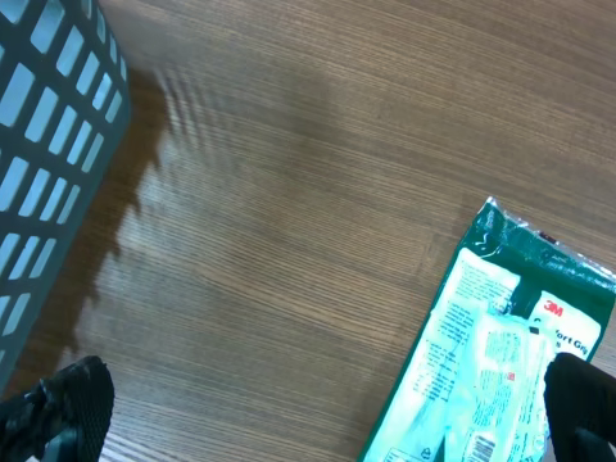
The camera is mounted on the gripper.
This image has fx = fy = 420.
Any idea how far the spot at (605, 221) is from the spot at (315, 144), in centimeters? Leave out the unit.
25

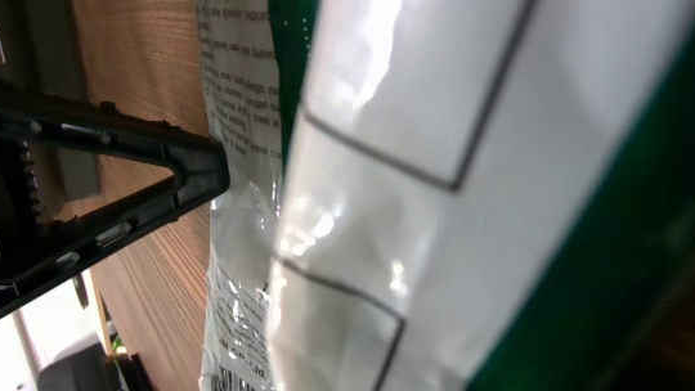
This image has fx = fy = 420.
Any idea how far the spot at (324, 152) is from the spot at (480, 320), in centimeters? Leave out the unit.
5

